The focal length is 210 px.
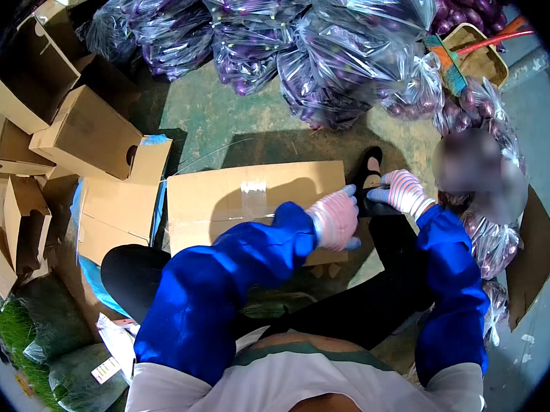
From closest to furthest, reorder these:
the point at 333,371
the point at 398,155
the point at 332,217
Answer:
the point at 333,371, the point at 332,217, the point at 398,155

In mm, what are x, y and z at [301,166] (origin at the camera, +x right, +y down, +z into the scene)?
(48, -72, 380)

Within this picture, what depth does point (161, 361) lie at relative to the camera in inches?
5.14

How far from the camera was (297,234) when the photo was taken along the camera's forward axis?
258mm

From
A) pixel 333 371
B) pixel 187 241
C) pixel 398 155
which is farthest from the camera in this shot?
pixel 398 155

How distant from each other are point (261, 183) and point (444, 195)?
2.538 ft

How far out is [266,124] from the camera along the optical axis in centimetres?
70.3

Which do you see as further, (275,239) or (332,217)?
(332,217)

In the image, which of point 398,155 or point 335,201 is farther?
point 398,155

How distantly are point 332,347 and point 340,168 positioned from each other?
0.980ft

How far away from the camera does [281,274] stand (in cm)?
25.8

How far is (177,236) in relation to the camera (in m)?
0.377

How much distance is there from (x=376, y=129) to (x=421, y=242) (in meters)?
0.554

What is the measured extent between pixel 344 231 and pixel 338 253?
0.050 metres

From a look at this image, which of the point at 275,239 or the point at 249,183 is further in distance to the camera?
the point at 249,183

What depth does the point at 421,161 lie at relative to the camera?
2.261 ft

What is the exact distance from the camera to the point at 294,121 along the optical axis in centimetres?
70.2

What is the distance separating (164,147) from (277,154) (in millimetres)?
382

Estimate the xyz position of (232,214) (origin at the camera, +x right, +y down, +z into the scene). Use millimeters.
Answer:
(-78, 15, 382)

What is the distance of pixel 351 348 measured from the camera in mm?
205

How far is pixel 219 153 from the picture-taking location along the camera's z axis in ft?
2.314

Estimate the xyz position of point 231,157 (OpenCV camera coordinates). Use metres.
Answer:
(-0.149, -0.170, 0.707)

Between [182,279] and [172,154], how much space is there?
63.1 cm
